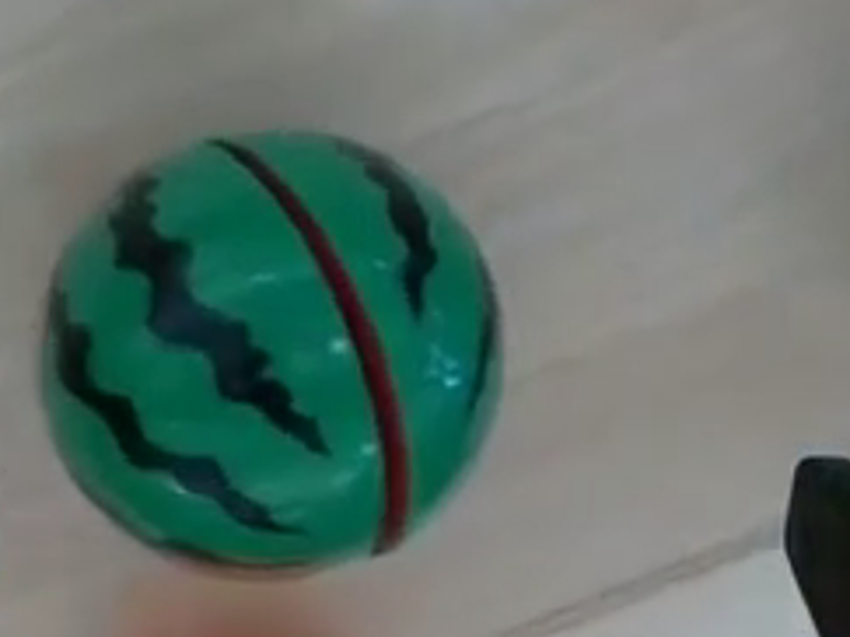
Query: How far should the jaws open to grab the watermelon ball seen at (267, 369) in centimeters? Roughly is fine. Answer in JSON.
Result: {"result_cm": 6}
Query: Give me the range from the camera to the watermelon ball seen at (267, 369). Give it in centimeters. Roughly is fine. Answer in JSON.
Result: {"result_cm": 13}
